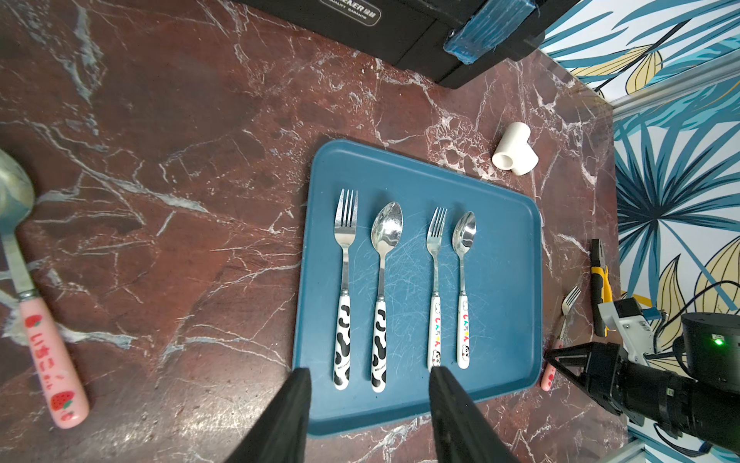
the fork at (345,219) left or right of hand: Left
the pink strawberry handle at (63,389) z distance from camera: 164 mm
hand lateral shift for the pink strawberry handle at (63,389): 195 mm to the left
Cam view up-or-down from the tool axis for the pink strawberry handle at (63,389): Down
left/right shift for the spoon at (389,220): 20 mm to the right
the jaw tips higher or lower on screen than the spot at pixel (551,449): Higher
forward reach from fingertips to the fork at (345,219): 181 mm
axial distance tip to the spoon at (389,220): 184 mm
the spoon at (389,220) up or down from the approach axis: Down
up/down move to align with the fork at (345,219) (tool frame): 23 mm down
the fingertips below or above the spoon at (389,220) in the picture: Below
